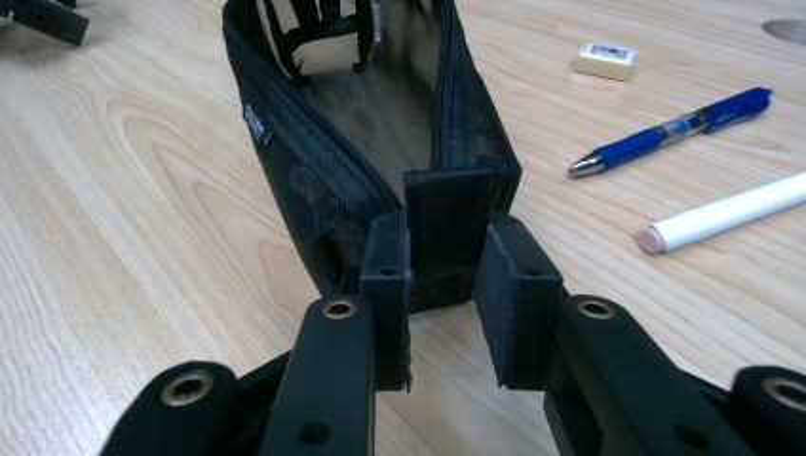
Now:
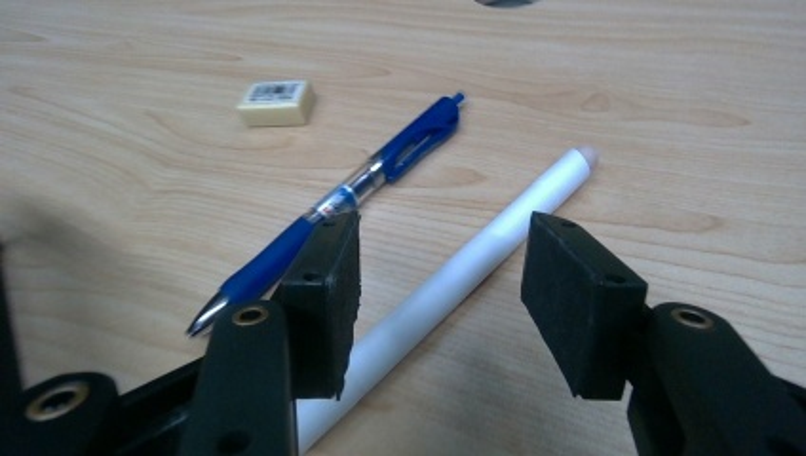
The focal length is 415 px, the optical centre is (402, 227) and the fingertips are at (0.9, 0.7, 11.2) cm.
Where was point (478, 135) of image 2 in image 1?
[778, 123]
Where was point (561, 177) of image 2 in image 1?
out of view
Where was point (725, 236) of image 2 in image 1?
out of view
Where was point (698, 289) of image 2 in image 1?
out of view
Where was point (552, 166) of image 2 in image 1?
out of view
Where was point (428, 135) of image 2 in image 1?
[740, 110]
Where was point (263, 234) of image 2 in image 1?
[604, 136]
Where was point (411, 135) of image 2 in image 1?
[730, 105]
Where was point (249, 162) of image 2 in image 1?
[581, 92]
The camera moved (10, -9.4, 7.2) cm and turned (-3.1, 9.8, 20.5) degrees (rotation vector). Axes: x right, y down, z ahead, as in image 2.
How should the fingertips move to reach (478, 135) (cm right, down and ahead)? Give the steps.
In image 1: (778, 123)
Lens distortion: small
Corrected for the turn = (778, 123) rotated by (3.1, -9.8, -20.5) degrees = (617, 11)
Shift in x = 617 - 478 = 139 px
Pixels from centre = 617 - 402 = 215 px
Depth = (focal length · move right - pixels from centre · move ahead) / shift = (415 · 10 - 215 · 7.2) / 139 = (4150 - 1548) / 139 = 2602 / 139 = 18.7 cm
Right of the camera = (x - centre x) · depth / focal length = (478 - 402) · 18.7 / 415 = 3.4 cm
Down from the camera = (y - centre y) · depth / focal length = (135 - 227) · 18.7 / 415 = -4.1 cm
Offset = (right, down, depth) - fingertips = (3.4, -4.1, 18.7) - (0.9, 0.7, 11.2) = (2.5, -4.8, 7.5) cm
If I closed now, would that point be between the fingertips? no
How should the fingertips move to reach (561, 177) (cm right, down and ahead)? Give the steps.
In image 1: out of view, so can't triangulate
Depth by eye ≈ 15.0 cm
Right of the camera = (x - centre x) · depth / focal length = (561 - 402) · 15.0 / 415 = 5.7 cm
Down from the camera = (y - centre y) · depth / focal length = (177 - 227) · 15.0 / 415 = -1.8 cm
Offset = (right, down, depth) - fingertips = (5.7, -1.8, 15.0) - (0.9, 0.7, 11.2) = (4.8, -2.5, 3.8) cm
If I closed now, would that point be between the fingertips? no
